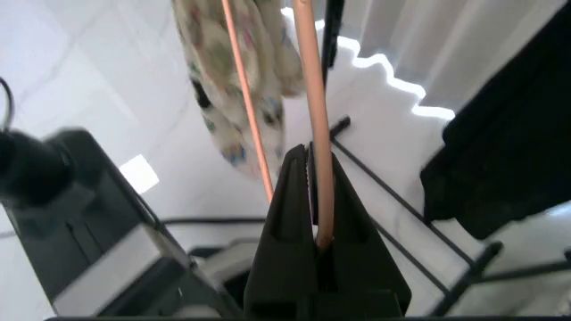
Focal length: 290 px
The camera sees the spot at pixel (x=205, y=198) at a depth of 4 feet.
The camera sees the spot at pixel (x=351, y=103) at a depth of 4 feet.
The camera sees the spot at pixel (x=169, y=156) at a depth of 4 feet.
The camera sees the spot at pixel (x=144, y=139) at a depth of 4 feet.
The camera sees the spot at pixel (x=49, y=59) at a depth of 5 feet.
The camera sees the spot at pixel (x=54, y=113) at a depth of 4 feet.
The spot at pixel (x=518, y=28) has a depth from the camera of 3 feet.
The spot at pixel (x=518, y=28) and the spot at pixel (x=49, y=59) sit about 7 feet from each other.
